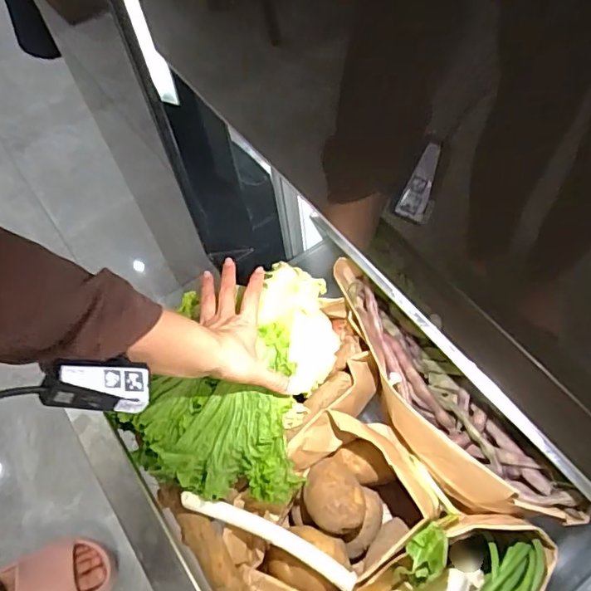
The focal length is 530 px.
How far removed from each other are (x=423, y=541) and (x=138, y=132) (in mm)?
1283

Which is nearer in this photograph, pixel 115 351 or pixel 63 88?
pixel 115 351

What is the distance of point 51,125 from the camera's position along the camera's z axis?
5.244 ft

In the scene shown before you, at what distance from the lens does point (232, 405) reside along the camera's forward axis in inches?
20.62

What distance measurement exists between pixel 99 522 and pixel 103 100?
45.59 inches

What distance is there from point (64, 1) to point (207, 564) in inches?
68.41

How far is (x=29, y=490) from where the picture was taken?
1030 millimetres

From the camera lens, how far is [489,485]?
0.515 m

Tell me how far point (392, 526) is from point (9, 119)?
1679 millimetres

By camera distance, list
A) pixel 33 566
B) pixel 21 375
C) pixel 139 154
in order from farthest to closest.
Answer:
pixel 139 154
pixel 21 375
pixel 33 566

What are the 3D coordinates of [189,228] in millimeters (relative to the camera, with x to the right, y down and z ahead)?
(-268, -170, 1354)

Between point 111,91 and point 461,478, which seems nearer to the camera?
point 461,478

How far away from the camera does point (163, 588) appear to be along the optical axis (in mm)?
437

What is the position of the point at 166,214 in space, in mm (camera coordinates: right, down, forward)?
(-334, -209, 1380)

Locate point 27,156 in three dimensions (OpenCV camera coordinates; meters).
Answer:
(-0.737, -0.383, 1.469)

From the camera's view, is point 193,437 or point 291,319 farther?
point 291,319

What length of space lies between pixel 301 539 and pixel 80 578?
1.834 ft

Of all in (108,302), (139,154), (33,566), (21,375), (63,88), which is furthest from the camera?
(63,88)

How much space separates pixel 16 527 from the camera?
1.006m

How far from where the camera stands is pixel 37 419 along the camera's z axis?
110.3 cm

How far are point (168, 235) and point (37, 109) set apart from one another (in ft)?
2.422

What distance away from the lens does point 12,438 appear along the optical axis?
1091 millimetres

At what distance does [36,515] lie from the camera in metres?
1.010
